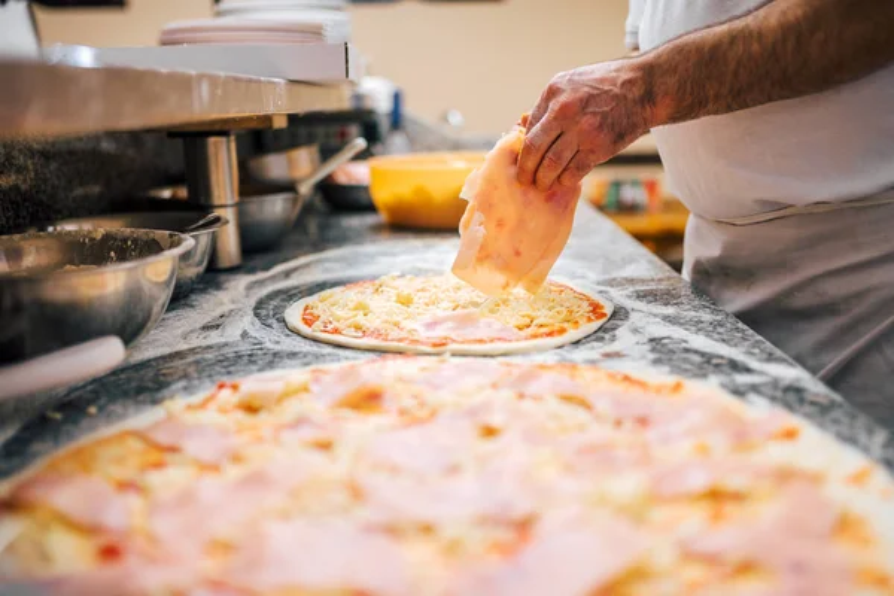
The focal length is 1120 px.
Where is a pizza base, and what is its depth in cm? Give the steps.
Location: (452, 347)
Edges: (288, 327), (598, 330)
Size in pixels = √((598 − 288)² + (330 − 327)²) = 310 px
Physical size ≈ 28.4 cm
Distance = focal length × physical size ÷ size in pixels = 1120 × 28.4 ÷ 310 = 102.6 cm
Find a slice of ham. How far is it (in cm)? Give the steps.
Location: (511, 224)
Edges: (504, 292), (520, 125)
Size in pixels = √((520 − 504)² + (292 − 125)²) = 168 px
Physical size ≈ 17.0 cm
Distance = focal length × physical size ÷ size in pixels = 1120 × 17.0 ÷ 168 = 113.3 cm
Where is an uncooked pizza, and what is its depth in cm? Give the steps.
Location: (447, 316)
Edges: (286, 313), (608, 316)
Size in pixels = √((608 − 286)² + (316 − 313)²) = 322 px
Physical size ≈ 31.6 cm
Distance = focal length × physical size ÷ size in pixels = 1120 × 31.6 ÷ 322 = 109.9 cm
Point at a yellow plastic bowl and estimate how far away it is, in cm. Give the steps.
Location: (422, 188)
Edges: (370, 194), (480, 164)
Size in pixels = √((480 − 370)² + (194 − 164)²) = 114 px
Physical size ≈ 16.2 cm
Distance = focal length × physical size ÷ size in pixels = 1120 × 16.2 ÷ 114 = 159.2 cm
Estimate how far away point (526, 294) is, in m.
1.18
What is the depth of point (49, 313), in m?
0.85
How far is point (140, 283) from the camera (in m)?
0.90
